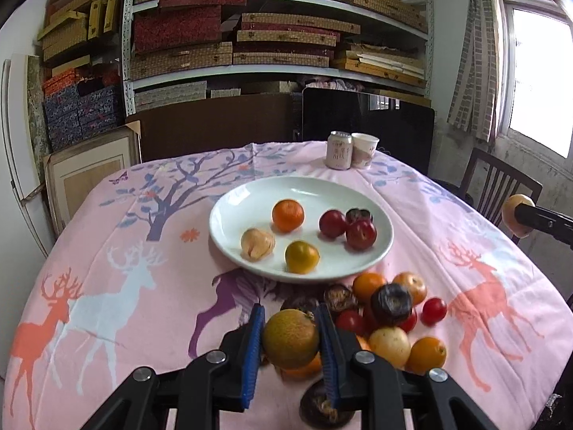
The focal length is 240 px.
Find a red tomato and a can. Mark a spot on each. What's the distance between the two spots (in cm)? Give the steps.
Red tomato: pixel (434, 309), depth ≈ 22.5 cm
Can: pixel (340, 141), depth ≈ 53.9 cm
Difference in the image plane ≈ 33.0 cm
Depth difference = 53.9 - 22.5 = 31.4 cm
Total distance = √(difference in the image plane² + depth difference²) = √(33.0² + 31.4²) = 45.6 cm
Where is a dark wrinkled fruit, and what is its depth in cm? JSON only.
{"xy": [390, 302], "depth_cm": 20.1}
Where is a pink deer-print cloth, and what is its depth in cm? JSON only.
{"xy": [135, 286], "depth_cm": 25.6}
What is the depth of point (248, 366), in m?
0.075
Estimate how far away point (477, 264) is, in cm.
30.9
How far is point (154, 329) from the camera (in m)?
0.215
